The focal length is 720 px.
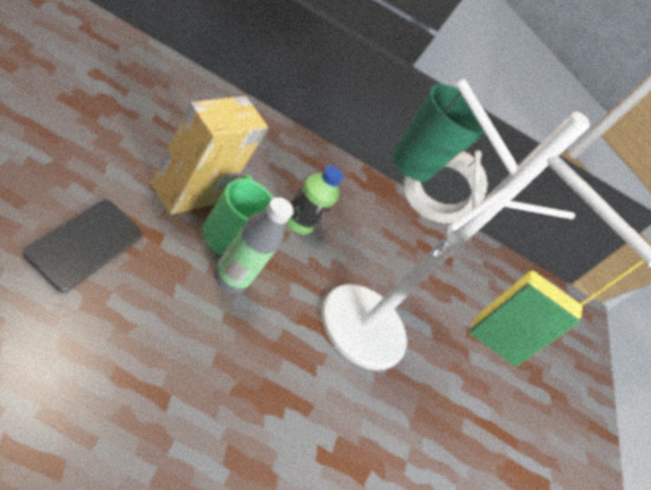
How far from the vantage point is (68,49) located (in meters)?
1.117

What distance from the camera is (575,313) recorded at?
0.805 metres

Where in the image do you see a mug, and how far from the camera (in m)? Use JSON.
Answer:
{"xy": [227, 218], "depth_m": 0.977}

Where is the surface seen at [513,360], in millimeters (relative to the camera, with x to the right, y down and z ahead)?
(209, 130, 860)

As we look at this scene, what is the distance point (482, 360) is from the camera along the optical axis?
45.91 inches

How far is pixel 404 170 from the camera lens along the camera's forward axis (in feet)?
2.987

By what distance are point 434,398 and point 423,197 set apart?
286mm

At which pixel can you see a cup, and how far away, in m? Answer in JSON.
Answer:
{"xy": [436, 133], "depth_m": 0.858}

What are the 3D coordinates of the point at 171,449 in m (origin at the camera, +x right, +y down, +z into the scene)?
(-0.174, 0.231, 0.810)

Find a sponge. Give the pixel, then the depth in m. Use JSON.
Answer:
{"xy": [525, 319], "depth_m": 0.821}

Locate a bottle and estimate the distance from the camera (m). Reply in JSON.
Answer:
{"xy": [252, 246], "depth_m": 0.921}

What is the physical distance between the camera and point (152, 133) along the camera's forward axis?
1098mm

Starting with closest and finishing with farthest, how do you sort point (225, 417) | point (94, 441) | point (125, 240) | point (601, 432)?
point (94, 441) → point (225, 417) → point (125, 240) → point (601, 432)

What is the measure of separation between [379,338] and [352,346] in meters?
0.054

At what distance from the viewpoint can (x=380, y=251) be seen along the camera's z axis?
1.203 m

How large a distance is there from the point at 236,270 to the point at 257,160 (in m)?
0.286

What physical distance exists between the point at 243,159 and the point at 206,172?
6.0 centimetres

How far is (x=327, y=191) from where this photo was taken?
107.6 cm

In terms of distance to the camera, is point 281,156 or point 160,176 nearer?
point 160,176

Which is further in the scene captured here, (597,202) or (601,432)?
(601,432)

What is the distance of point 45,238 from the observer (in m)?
0.876
